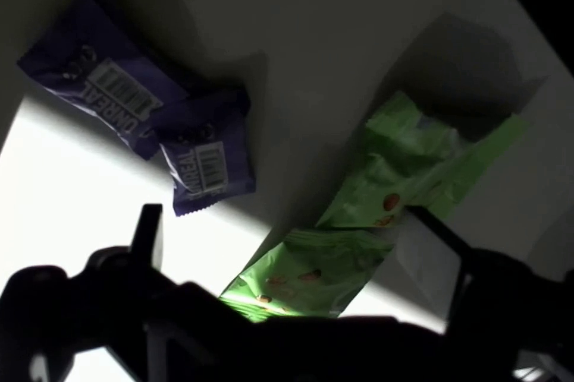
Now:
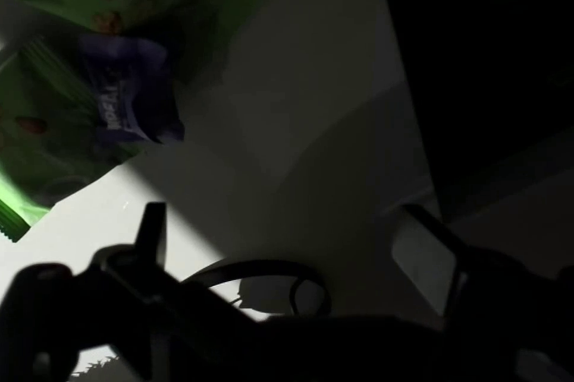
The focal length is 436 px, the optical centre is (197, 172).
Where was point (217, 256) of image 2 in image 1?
hidden
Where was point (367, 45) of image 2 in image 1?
out of view
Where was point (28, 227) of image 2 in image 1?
hidden
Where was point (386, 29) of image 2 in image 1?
out of view
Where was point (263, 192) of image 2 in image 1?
hidden
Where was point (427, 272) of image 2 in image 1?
on the gripper
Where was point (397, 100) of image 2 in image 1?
out of view
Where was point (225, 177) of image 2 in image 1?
hidden
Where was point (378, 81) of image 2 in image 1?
out of view
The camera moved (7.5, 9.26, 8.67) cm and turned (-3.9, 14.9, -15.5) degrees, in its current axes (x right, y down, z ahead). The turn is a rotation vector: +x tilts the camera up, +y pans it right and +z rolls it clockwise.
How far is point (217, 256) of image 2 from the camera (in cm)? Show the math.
In image 1: hidden, so can't triangulate
Estimated depth ≈ 36.2 cm
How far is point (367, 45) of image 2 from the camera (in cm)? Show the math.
In image 1: out of view, so can't triangulate
Estimated depth ≈ 24.6 cm
